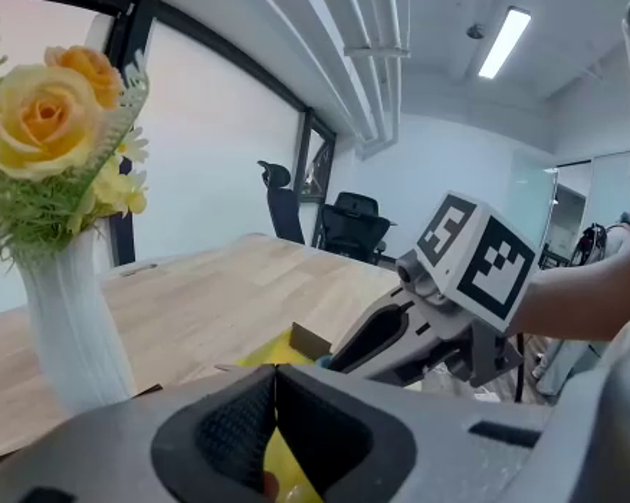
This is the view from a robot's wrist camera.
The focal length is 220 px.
Camera-to-pixel 158,378 range?
A) 237 mm
B) 125 mm
C) 65 mm
Answer:
A) 237 mm
Nearer to camera: pixel 427,308, or pixel 276,121?
A) pixel 276,121
B) pixel 427,308
Answer:
B) pixel 427,308
How much extra distance from the camera does pixel 217,158 have compared with pixel 173,186?
A) 252 mm
B) 456 mm
Answer:
A) 252 mm
